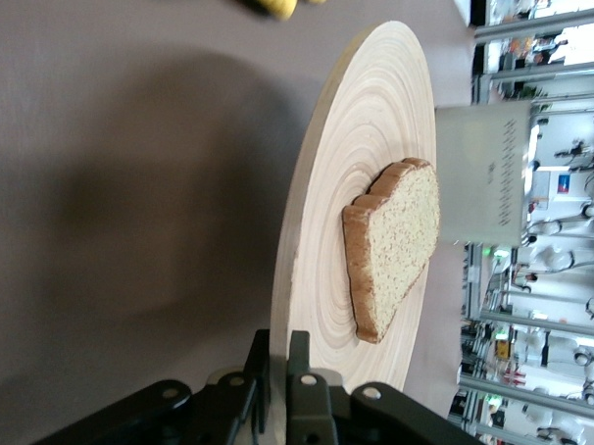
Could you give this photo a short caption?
A black gripper at the edge of a round wooden plate with a slice of bread on it.
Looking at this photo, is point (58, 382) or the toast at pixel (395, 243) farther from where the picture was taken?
The toast at pixel (395, 243).
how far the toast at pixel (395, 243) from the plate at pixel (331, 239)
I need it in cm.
6.8 cm.
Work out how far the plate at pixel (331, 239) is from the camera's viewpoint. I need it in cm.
22.8 cm.
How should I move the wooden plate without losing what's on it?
Keep it level and move slowly.
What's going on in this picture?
A black robot gripper is at the rim of a pale wooden plate carrying a slice of bread, with a busy room full of equipment in the background.
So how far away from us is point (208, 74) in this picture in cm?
22.9 cm.
